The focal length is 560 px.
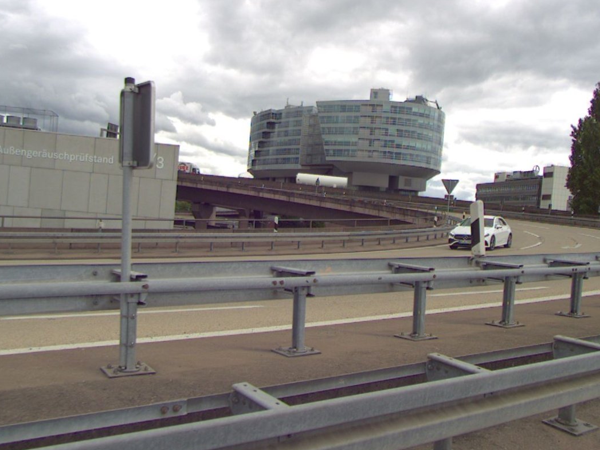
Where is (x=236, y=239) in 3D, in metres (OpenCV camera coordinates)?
(-2.49, 0.53, 21.69)

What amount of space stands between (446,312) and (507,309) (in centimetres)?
64

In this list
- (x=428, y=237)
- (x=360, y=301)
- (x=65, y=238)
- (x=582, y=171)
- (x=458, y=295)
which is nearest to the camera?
(x=360, y=301)

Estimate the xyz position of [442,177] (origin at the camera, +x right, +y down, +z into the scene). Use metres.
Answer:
(9.98, -3.17, 40.78)

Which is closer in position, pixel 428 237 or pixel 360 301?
pixel 360 301

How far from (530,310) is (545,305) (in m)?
0.71

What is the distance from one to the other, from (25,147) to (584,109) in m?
57.9

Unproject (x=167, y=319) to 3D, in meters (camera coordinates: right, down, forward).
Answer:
(-1.42, 0.96, 5.89)

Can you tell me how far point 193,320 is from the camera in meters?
5.91

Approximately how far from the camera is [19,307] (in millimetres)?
3475

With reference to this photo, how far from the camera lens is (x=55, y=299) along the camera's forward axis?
11.7ft

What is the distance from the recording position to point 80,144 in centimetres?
6184

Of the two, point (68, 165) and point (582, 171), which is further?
point (68, 165)

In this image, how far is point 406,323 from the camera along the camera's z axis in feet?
18.6

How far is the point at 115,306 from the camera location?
136 inches

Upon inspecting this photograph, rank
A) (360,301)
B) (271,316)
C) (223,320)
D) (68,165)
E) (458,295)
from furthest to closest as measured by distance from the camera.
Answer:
(68,165)
(458,295)
(360,301)
(271,316)
(223,320)

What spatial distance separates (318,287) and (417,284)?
888mm

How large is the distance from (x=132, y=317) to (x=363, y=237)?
2111cm

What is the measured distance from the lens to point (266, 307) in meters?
6.83

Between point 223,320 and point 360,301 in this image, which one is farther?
point 360,301

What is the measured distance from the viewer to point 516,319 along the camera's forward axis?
20.3ft

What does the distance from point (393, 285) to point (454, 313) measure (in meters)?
1.23

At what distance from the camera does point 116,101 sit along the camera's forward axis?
3407mm
